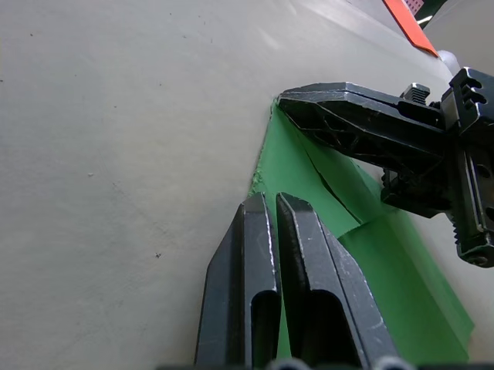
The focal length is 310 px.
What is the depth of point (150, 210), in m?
0.094
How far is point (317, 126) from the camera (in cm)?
13.9
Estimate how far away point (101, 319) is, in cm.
7.6
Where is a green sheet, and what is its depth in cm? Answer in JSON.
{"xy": [429, 331], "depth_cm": 13.1}
